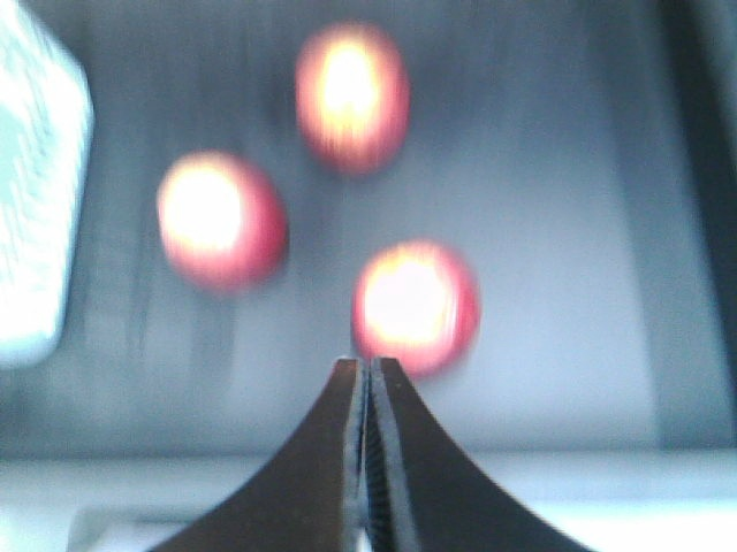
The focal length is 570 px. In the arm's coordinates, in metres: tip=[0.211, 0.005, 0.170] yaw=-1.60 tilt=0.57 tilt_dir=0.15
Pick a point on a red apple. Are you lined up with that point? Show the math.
Red apple: pixel (351, 79)
Going straight down, the gripper lands at: (411, 380)
Gap right in the picture ≈ -0.037 m
Gap up in the picture ≈ 0.189 m
Picture right, in the arm's axes = (cos(yaw), sin(yaw)) = (cos(-1.60), sin(-1.60)) = (-0.029, -1.000)
Picture up, in the arm's axes = (-sin(yaw), cos(yaw)) = (1.000, -0.029)
Move = gap right × picture right + gap up × picture up = -0.037 × (-0.029, -1.000) + 0.189 × (1.000, -0.029) = (0.190, 0.032) m
New position = tip + move = (0.211, 0.005) + (0.190, 0.032) = (0.401, 0.037) m
Length of the move = √(0.190² + 0.032²) = 0.193 m
Lined up (within 0.02 m)? 0.193 ≥ 0.02, so no
